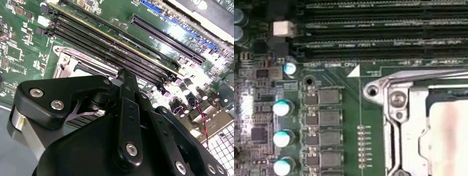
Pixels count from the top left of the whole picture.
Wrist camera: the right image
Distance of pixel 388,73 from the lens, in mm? It's about 187 millimeters away.
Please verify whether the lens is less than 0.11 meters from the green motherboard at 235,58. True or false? false
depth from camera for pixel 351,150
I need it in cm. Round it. It's about 18 centimeters away.
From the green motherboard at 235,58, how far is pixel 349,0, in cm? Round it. My estimate is 7 centimeters.
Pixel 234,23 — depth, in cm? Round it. About 19 centimeters from the camera.
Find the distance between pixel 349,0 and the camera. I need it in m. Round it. 0.19 meters or so.
